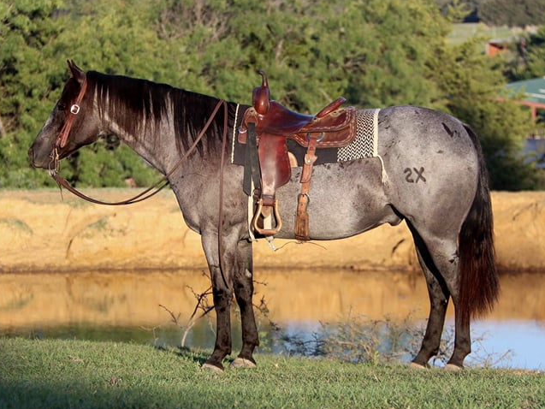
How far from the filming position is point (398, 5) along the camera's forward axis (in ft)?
183

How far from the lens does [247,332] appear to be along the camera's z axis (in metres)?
14.6

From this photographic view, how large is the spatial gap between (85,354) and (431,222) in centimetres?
305

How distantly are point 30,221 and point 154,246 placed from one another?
2.24 m

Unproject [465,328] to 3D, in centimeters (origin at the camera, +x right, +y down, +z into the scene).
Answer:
(143, 92, 1430)

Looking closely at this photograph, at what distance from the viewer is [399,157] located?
542 inches

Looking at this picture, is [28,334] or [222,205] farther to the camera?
[28,334]

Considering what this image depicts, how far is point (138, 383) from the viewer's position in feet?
41.5

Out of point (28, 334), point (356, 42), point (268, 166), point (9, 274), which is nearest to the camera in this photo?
point (268, 166)

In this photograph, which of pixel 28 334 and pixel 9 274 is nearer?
pixel 28 334

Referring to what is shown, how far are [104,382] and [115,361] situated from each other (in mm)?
1994

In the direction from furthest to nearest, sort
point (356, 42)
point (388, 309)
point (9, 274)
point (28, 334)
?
point (356, 42), point (9, 274), point (388, 309), point (28, 334)

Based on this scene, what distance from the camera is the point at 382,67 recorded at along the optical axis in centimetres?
5279

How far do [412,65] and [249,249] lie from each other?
131 feet

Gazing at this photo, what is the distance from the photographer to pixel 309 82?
50470 mm

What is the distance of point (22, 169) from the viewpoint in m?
42.9

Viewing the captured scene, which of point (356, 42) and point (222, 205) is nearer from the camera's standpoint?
point (222, 205)

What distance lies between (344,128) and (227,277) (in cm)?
139

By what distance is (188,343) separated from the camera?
21013mm

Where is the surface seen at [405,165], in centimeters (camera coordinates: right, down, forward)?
(95, -28, 1376)

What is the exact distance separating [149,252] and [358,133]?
2058cm

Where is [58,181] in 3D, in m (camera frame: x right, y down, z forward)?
(-1.65, -0.17, 14.82)

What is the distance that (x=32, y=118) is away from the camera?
143ft
